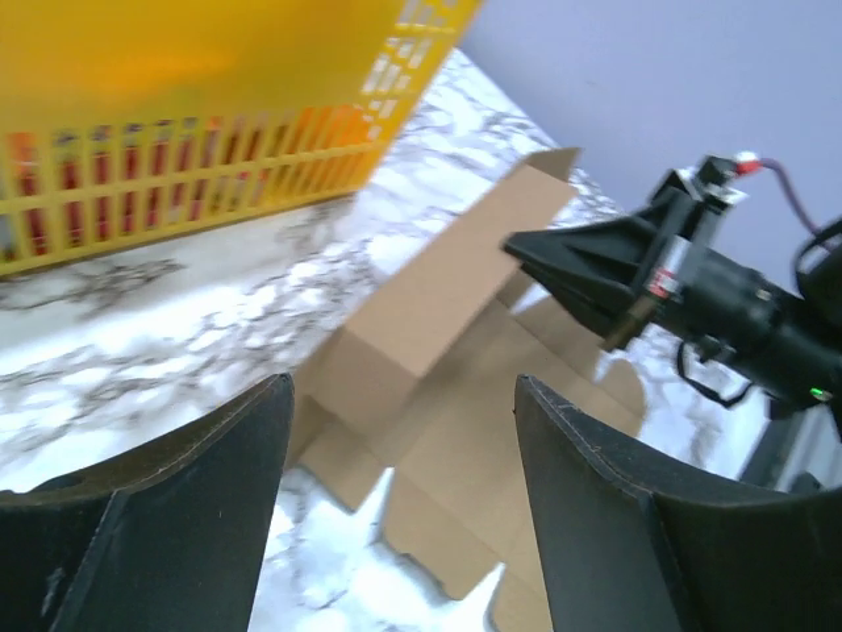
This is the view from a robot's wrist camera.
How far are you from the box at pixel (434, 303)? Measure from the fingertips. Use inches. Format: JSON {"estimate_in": 5.2}
